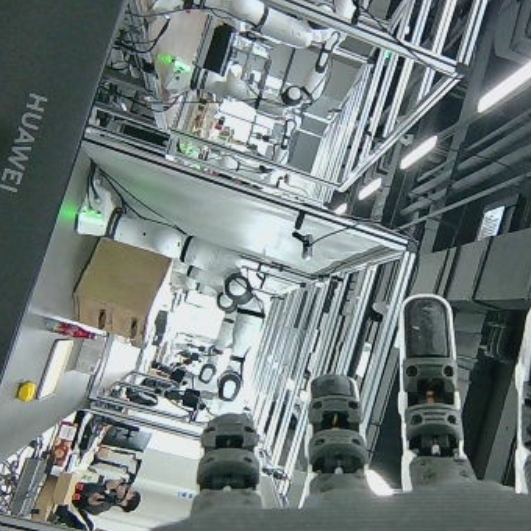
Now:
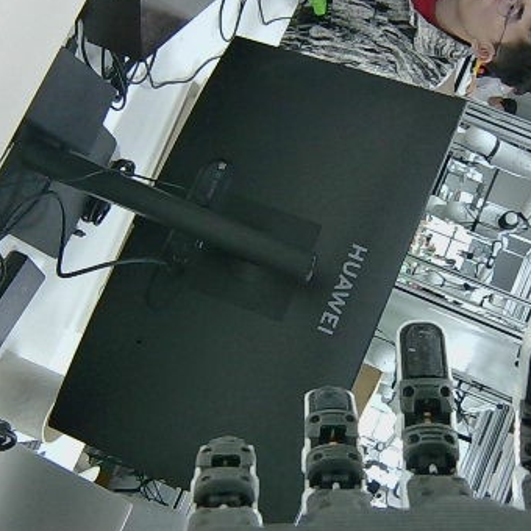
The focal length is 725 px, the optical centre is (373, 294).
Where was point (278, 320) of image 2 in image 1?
out of view
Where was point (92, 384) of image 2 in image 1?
out of view
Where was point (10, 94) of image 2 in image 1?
out of view
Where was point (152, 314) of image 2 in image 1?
out of view
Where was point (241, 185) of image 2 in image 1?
out of view
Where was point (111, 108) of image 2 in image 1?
out of view
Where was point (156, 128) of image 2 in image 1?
out of view
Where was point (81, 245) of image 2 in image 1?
out of view
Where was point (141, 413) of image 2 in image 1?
out of view
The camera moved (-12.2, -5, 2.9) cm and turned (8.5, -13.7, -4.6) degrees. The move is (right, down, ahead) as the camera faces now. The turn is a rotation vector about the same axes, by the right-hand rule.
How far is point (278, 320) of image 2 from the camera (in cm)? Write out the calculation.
Match in image 1: out of view, so can't triangulate
Depth by eye ≈ 74.8 cm
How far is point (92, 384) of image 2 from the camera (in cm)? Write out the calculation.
Match in image 1: out of view, so can't triangulate
Depth by eye ≈ 75.3 cm
